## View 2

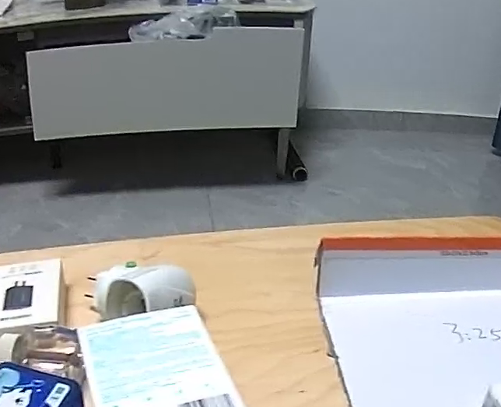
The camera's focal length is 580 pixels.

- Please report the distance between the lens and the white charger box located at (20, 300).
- The depth is 358 mm.
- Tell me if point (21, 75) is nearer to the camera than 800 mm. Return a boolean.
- false
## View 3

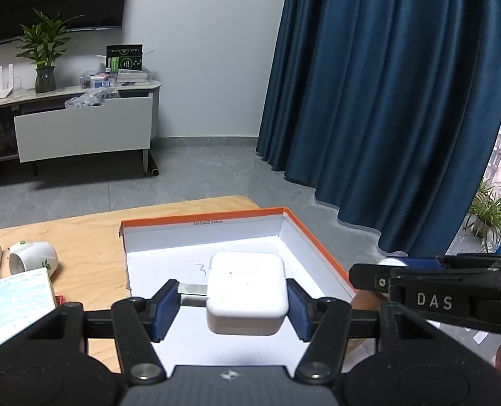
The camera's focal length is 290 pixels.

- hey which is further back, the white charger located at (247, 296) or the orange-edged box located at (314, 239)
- Probably the orange-edged box.
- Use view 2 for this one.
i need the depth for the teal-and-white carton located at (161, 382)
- Roughly 250 mm from the viewpoint.
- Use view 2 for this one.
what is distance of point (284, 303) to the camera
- Depth: 406 mm.
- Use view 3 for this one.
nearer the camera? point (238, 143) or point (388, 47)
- Looks like point (388, 47).
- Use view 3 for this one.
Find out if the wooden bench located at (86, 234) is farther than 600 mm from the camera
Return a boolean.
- false
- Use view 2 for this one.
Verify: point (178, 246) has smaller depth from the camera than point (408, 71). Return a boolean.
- true
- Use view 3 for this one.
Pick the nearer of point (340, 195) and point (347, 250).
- That would be point (347, 250).
